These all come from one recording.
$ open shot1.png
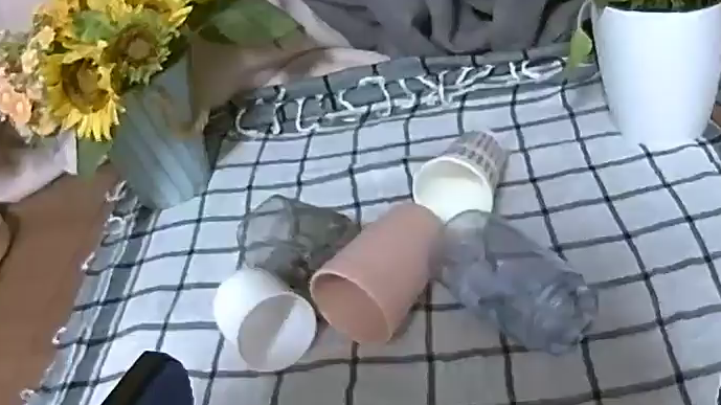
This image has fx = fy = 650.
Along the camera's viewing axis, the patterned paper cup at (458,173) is 556 millimeters out.
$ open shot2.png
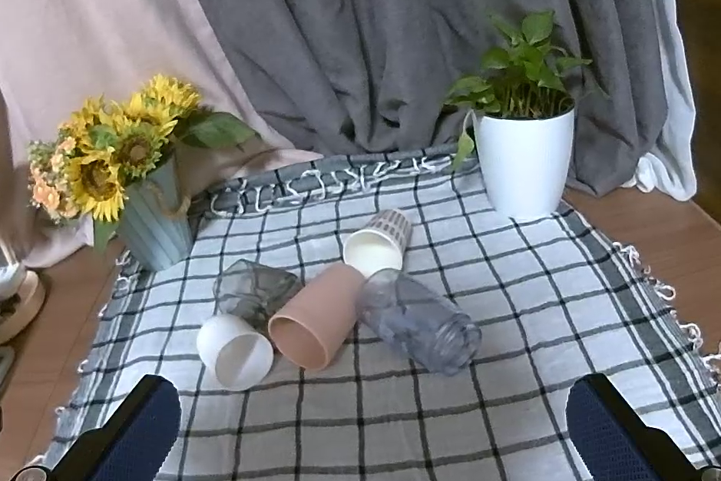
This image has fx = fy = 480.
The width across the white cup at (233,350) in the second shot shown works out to 84 millimeters.
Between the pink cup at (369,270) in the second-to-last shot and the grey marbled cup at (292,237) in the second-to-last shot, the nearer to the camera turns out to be the pink cup.
